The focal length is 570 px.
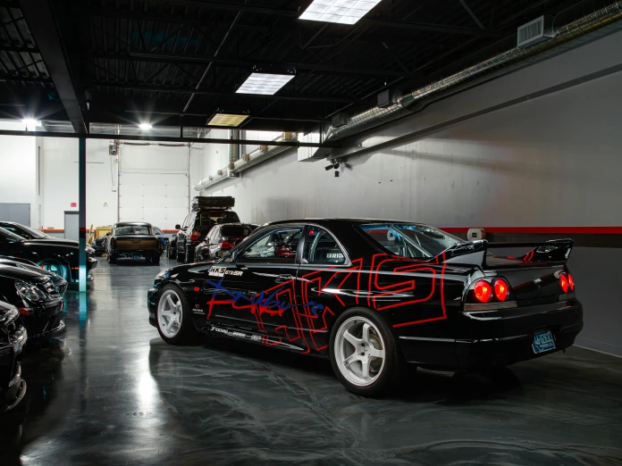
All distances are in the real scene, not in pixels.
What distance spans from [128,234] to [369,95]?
10.9m

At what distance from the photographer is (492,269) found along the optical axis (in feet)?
12.6

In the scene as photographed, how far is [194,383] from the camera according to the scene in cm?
448

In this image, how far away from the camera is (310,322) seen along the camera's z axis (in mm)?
4559

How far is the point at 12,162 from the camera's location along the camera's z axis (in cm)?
2583

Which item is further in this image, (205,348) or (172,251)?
(172,251)

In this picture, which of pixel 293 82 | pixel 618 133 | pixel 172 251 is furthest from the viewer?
pixel 172 251

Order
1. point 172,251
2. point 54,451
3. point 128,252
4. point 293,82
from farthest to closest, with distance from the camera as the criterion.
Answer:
point 172,251 → point 128,252 → point 293,82 → point 54,451

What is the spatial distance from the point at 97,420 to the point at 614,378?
166 inches

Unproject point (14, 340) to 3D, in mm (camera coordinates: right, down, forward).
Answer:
(-1914, 696, 3619)

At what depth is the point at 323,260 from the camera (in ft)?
15.4

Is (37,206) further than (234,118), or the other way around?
(37,206)

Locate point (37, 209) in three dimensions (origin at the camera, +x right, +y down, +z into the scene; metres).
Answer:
(-13.22, -1.15, 27.13)

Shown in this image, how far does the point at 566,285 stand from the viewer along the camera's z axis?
14.1ft

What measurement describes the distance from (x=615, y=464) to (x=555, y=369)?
2.32 metres

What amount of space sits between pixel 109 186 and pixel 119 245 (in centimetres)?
1520

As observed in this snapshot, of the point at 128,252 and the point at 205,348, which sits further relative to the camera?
the point at 128,252

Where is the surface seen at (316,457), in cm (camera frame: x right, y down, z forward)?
(3, 120, 303)

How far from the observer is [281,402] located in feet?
13.2

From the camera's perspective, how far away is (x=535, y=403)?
13.5 feet

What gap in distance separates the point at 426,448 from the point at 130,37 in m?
7.17

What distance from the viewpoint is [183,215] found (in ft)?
108

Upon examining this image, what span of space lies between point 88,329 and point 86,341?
76 centimetres
